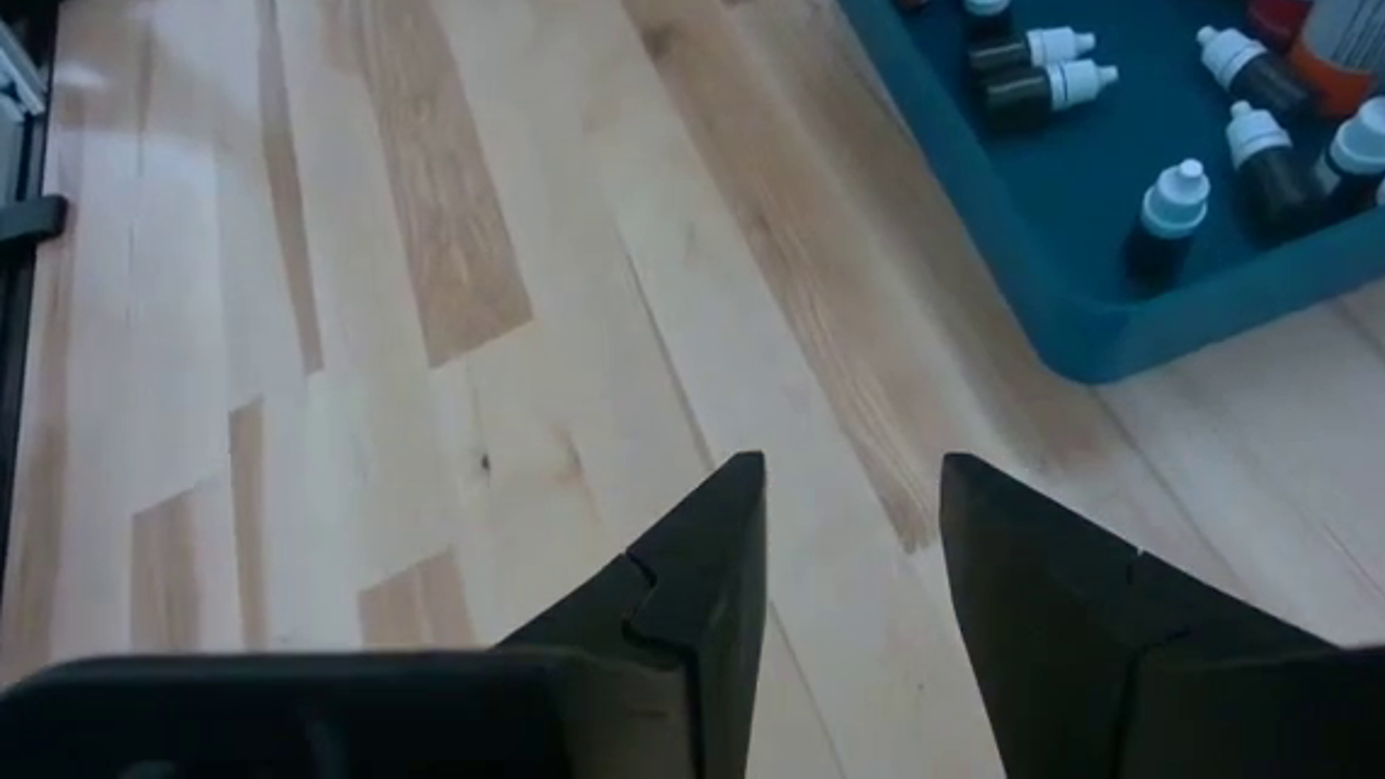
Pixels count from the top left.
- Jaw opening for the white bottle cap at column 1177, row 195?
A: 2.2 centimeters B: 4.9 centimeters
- A
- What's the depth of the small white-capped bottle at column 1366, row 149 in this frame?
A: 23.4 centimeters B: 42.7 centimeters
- A
